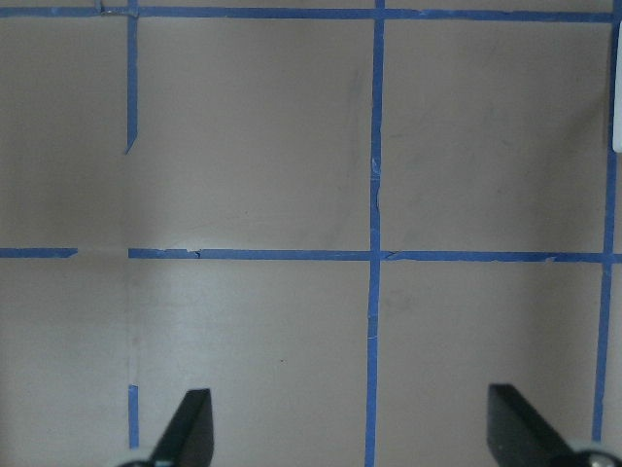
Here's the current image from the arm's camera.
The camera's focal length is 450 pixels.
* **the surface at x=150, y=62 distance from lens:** 44 centimetres
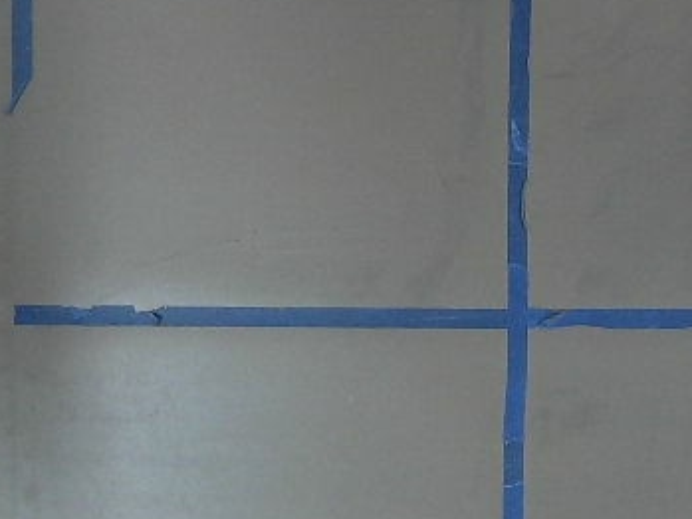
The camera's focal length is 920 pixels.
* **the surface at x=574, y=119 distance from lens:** 45 centimetres
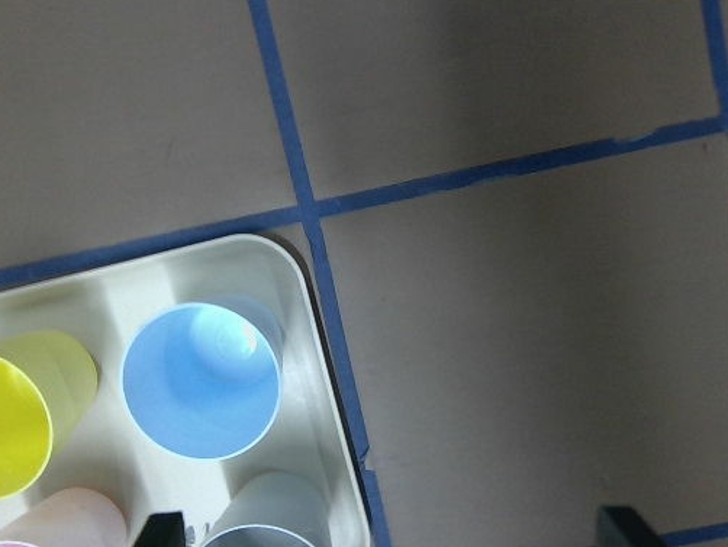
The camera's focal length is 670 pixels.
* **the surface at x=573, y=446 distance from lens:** 40 centimetres
